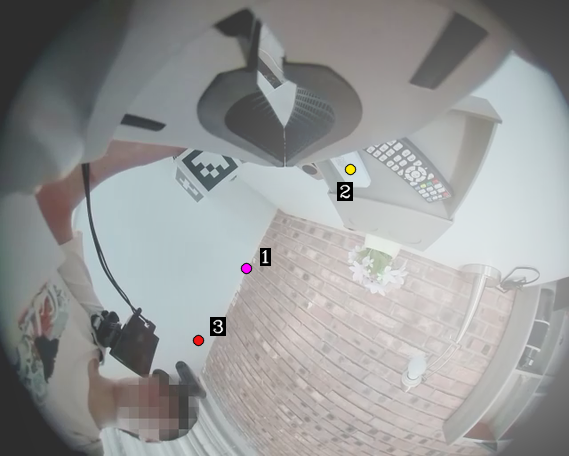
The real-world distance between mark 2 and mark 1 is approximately 926 millimetres.
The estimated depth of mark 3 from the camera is 798 millimetres.
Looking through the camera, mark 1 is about 947 millimetres away.
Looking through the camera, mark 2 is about 202 millimetres away.
